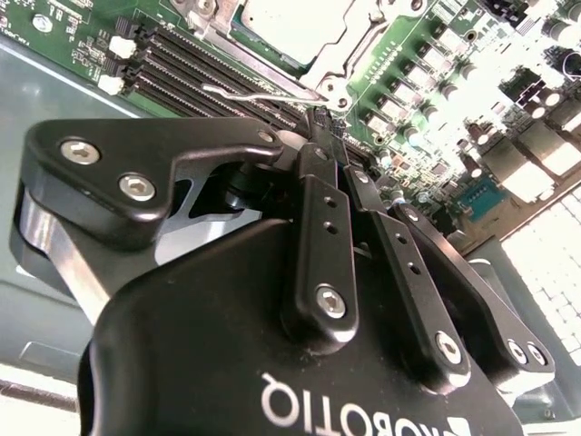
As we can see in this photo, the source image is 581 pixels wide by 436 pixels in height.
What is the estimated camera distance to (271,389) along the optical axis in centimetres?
5.9

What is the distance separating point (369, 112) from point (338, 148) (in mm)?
61

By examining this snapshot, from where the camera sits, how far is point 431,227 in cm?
13.1

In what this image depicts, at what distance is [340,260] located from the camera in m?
0.083

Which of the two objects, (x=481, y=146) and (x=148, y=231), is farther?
(x=481, y=146)

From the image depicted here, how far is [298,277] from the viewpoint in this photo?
7.3 centimetres

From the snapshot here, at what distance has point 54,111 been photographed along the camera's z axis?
195 millimetres

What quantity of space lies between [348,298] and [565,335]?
0.143 metres

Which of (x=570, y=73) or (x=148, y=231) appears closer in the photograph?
(x=148, y=231)

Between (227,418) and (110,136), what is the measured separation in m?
0.067

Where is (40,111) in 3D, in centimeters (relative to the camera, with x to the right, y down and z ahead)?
(-13.7, -5.8, 19.6)

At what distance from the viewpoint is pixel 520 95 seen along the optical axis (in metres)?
0.178

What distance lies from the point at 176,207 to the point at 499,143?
0.623 ft

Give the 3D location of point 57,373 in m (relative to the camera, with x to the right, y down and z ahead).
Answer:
(-0.059, 0.040, 0.091)

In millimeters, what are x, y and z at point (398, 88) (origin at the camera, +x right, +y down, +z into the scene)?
(56, -65, 182)

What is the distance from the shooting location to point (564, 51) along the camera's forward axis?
0.175 meters

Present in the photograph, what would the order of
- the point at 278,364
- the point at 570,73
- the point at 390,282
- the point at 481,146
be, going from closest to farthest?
1. the point at 278,364
2. the point at 390,282
3. the point at 570,73
4. the point at 481,146

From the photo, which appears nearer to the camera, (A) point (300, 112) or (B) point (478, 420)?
(B) point (478, 420)

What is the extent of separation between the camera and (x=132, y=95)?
19.2 cm

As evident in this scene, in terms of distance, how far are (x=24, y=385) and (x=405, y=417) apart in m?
0.091

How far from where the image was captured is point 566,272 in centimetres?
16.9

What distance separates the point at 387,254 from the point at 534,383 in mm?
50

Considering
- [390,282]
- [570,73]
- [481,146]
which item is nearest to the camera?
[390,282]
